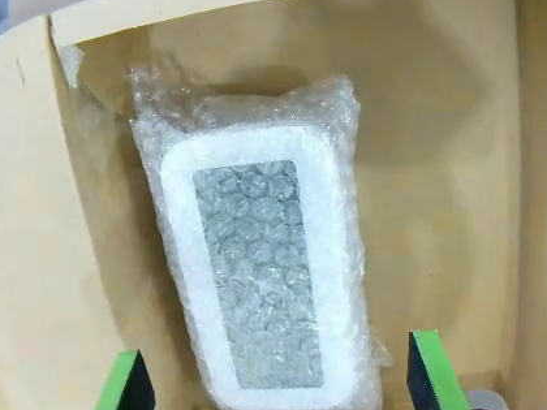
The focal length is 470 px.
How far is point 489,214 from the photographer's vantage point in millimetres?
223

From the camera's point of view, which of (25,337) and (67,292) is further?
(25,337)

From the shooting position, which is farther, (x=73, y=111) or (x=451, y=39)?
(x=451, y=39)

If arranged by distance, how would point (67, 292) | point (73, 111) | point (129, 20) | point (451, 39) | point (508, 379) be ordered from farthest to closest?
point (508, 379)
point (451, 39)
point (67, 292)
point (73, 111)
point (129, 20)

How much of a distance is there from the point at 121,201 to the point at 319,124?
84 millimetres

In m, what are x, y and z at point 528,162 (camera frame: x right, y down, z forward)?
(0.122, -0.021, 0.205)

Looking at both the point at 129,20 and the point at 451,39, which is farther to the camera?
the point at 451,39

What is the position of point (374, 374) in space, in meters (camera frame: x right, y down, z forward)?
(0.048, 0.080, 0.211)

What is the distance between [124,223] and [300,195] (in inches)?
2.81

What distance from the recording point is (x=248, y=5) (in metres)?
0.208

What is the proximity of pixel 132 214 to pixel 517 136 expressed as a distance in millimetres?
183

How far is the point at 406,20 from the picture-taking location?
20.1 cm

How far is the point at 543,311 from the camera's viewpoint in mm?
193

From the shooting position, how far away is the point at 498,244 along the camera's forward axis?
0.744 feet

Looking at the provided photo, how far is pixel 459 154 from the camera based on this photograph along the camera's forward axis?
0.216 m

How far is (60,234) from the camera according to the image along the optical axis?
0.549ft

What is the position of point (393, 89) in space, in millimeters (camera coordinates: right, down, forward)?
(56, -54, 212)

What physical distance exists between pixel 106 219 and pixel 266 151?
0.066 m

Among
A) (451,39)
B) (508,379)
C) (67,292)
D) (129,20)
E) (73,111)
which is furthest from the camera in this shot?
(508,379)

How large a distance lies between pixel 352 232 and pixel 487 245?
90 millimetres

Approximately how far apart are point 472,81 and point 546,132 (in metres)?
0.043

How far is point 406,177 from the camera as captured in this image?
224 millimetres

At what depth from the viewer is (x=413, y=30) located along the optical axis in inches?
7.96
